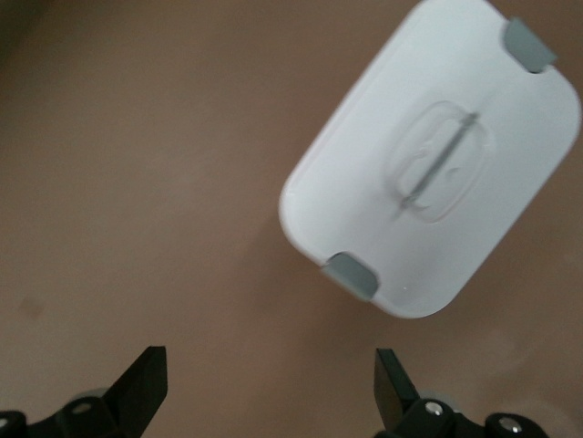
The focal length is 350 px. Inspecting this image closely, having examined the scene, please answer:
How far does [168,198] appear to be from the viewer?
495 mm

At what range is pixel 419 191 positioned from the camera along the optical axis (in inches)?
15.18

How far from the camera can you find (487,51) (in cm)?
37.1

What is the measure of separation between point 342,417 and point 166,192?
0.454m

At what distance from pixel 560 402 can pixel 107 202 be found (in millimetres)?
824

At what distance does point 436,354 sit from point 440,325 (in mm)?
52

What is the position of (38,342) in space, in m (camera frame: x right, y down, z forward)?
(-0.371, 0.173, 0.507)

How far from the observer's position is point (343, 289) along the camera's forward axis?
54.3cm

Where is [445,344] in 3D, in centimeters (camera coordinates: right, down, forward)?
(25.0, 20.0, 58.0)

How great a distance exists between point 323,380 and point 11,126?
1.889 feet

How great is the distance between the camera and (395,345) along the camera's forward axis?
569 mm

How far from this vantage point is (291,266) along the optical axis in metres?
0.528

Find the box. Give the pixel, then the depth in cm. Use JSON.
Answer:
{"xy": [365, 183], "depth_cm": 37.7}

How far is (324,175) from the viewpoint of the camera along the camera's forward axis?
370 millimetres

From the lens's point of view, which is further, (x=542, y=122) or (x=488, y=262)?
(x=488, y=262)

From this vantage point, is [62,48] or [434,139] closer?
[434,139]

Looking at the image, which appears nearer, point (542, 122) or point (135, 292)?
point (542, 122)

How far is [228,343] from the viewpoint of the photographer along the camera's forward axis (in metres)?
0.536
